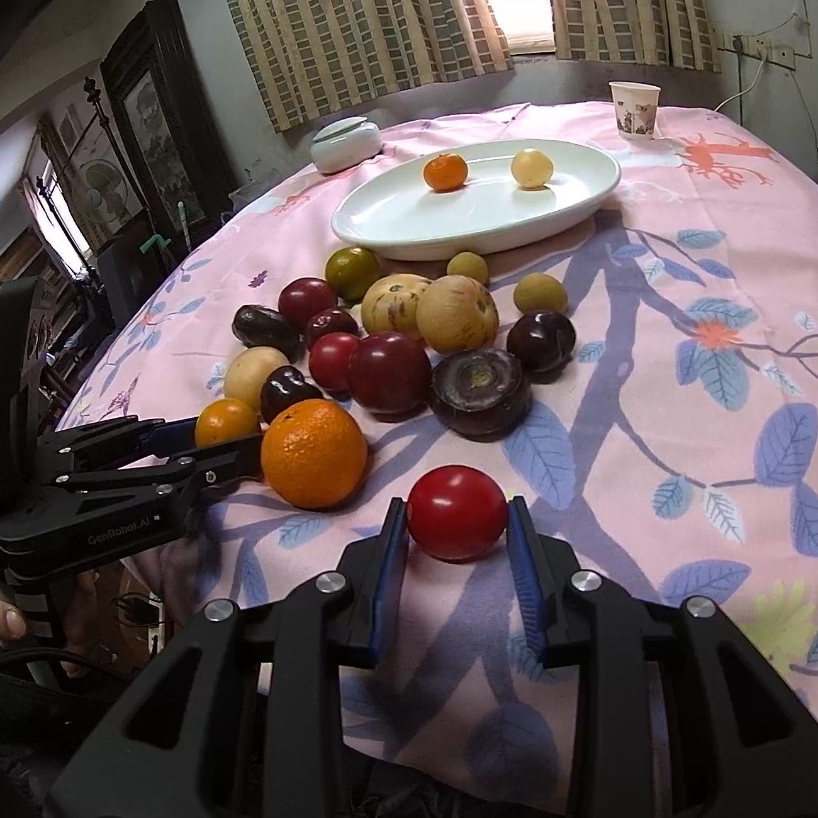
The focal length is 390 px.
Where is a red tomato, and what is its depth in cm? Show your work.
Location: (457, 521)
Edges: (406, 514), (507, 514)
Size in pixels = 507 − 406 = 101 px
Actual size ≈ 2.9 cm
Distance from the camera = focal length × actual size ÷ size in pixels = 390 × 2.9 ÷ 101 = 11.2 cm
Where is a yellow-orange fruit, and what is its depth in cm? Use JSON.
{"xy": [226, 420], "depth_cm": 16.8}
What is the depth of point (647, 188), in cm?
28.3
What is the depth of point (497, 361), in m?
0.17
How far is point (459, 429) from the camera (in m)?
0.16
